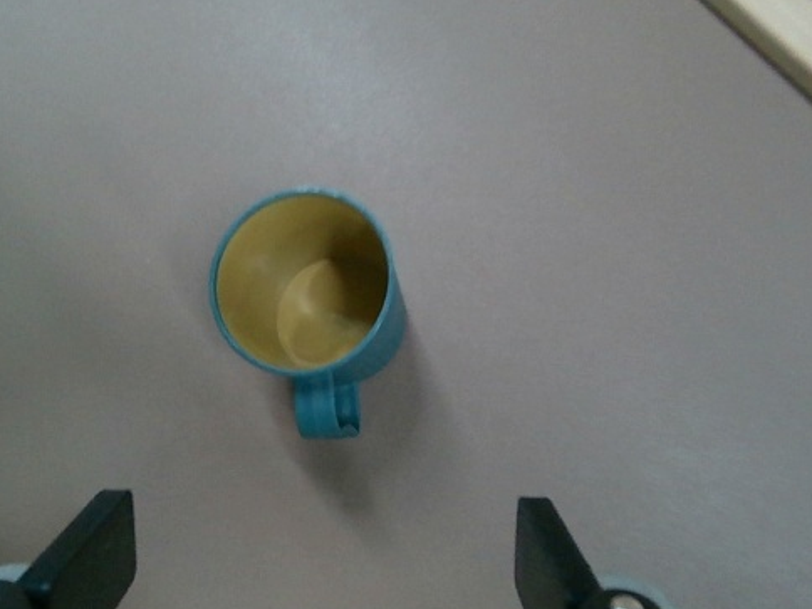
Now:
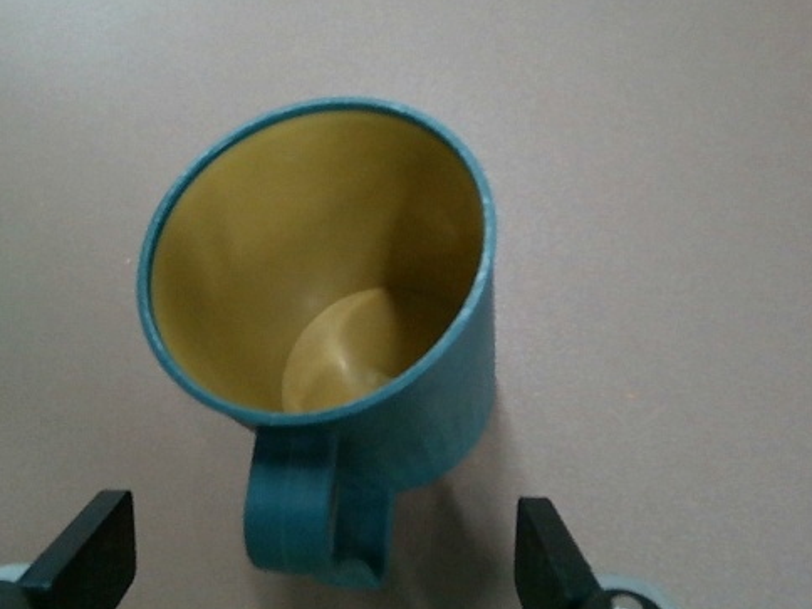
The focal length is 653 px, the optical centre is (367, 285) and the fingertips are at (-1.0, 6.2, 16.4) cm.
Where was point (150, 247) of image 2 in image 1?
[212, 290]
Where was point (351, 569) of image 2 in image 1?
[346, 430]
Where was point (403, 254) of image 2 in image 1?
[338, 240]
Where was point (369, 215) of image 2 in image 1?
[317, 230]
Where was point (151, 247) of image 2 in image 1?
[213, 290]
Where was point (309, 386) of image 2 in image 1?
[294, 328]
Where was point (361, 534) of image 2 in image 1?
[344, 409]
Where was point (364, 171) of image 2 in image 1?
[312, 215]
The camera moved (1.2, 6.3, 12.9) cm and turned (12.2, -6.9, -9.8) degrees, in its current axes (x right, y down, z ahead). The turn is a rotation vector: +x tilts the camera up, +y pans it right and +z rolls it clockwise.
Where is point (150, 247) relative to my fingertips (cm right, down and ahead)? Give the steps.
Same point in image 1: (212, 290)
Lens distortion: small
Without the rotation = (212, 290) rotated by (-12.2, 6.9, 9.8) degrees = (280, 409)
Parallax in y = 409 - 247 = 162 px
Pixels from centre = 409 - 285 = 124 px
Depth = (focal length × move down - pixels from centre × move ahead) / parallax = (653 × 6.3 - 124 × 12.9) / 162 = (4113.9 - 1599.6) / 162 = 2514.3 / 162 = 15.5 cm
Right of the camera = (x - centre x) × depth / focal length = (150 - 367) × 15.5 / 653 = -5.2 cm
Down from the camera = (y - centre y) × depth / focal length = (247 - 285) × 15.5 / 653 = -0.9 cm
From the fingertips = (right, down, depth) - fingertips = (-5.2, -0.9, 15.5) - (-1.0, 6.2, 16.4) = (-4.2, -7.1, -0.9) cm
Between the fingers? no
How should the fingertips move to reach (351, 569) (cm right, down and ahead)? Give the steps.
Same point in image 1: (346, 430)
Lens distortion: small
Without the rotation = (346, 430) rotated by (-12.2, 6.9, 9.8) degrees = (387, 586)
Parallax in x = 387 - 351 = 36 px
Pixels from centre = 387 - 367 = 20 px
Depth = (focal length × move right - pixels from centre × move ahead) / parallax = (653 × 1.2 - 20 × 12.9) / 36 = (783.6 - 258) / 36 = 525.6 / 36 = 14.6 cm
Right of the camera = (x - centre x) × depth / focal length = (351 - 367) × 14.6 / 653 = -0.4 cm
Down from the camera = (y - centre y) × depth / focal length = (569 - 285) × 14.6 / 653 = 6.3 cm
From the fingertips = (right, down, depth) - fingertips = (-0.4, 6.3, 14.6) - (-1.0, 6.2, 16.4) = (0.6, 0.1, -1.8) cm
Between the fingers? yes
